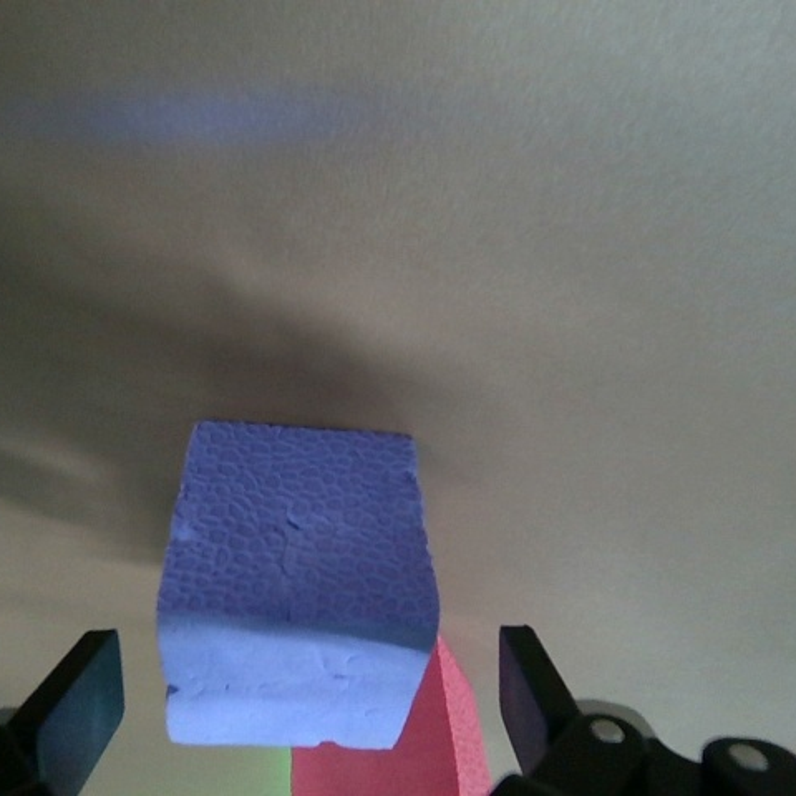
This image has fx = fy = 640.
| approach-axis distance from fingertips to the pink block at (436, 758) (inches) | 1.4 |
| sideways alignment to the pink block at (436, 758) (inches; use signs: + is right) | +1.5 |
| Image up/down needed from the gripper axis for the pink block at (436, 758) | down |
| gripper aim correction toward the purple block at (300, 592) (inches; count right and down as positive) | +0.0, -0.9 |
